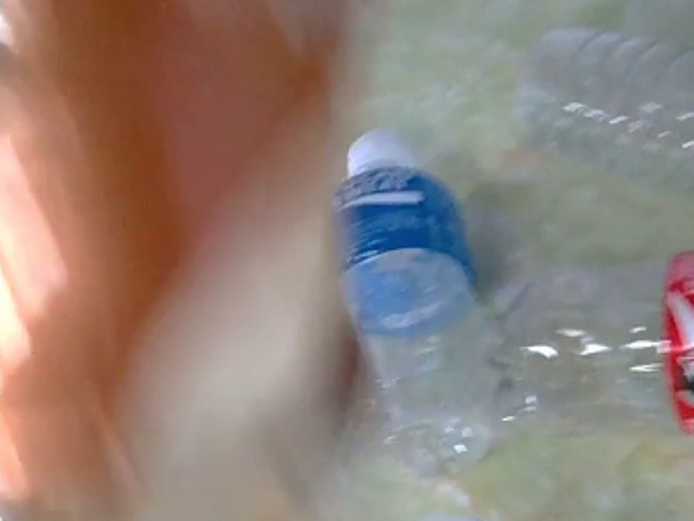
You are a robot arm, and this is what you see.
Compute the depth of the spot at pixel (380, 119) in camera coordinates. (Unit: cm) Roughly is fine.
46

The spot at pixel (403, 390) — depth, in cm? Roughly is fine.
31

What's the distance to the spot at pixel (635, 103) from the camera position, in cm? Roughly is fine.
31

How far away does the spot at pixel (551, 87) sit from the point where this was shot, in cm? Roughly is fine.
33

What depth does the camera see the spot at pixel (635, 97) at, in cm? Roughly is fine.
31

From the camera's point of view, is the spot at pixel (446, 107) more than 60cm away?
Nope

